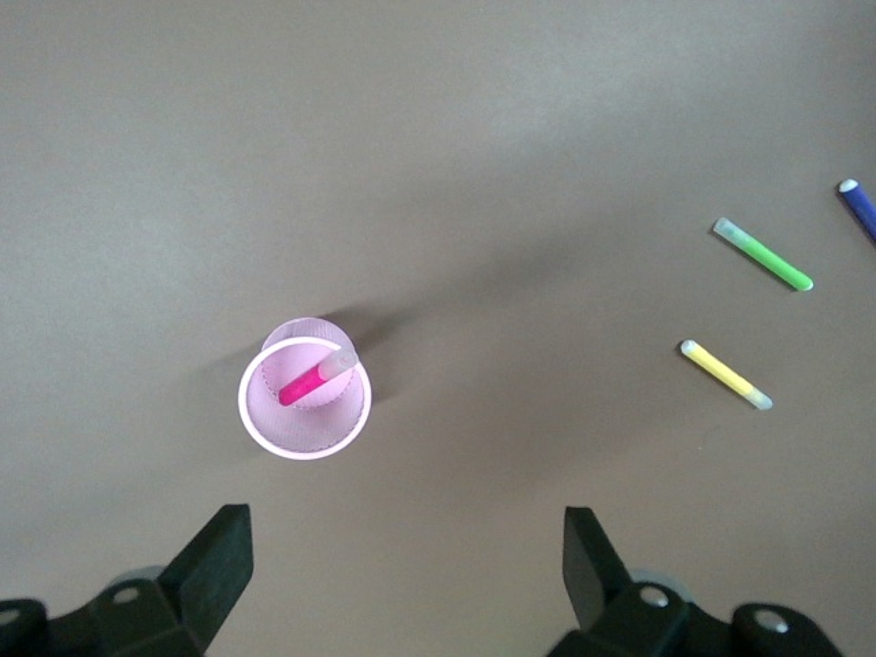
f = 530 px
Estimate the sideways and vertical offset of the pink marker from the gripper's line of sight. (in millimeters) Answer: Left 60mm, up 26mm.
How far do I need to slide sideways to line up with the light pink cup? (in millimeters) Answer: Left 91mm.
How much further along its pointing direction must the tool tip go to reach the level of the light pink cup? (in millimeters) Answer: 258mm.
What forward advance puts the fingertips level with the pink marker? (in millimeters) Answer: 198mm.
